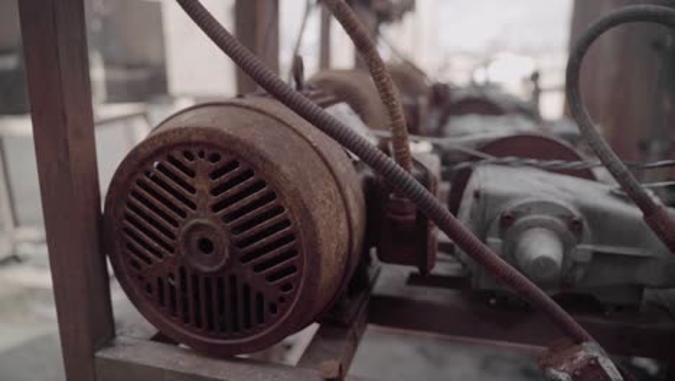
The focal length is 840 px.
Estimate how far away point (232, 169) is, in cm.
93.2
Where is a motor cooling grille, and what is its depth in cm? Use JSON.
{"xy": [209, 243], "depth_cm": 96.3}
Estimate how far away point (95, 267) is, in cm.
102.4
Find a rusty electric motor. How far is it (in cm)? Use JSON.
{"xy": [235, 225], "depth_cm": 93.4}
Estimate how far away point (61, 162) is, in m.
0.97
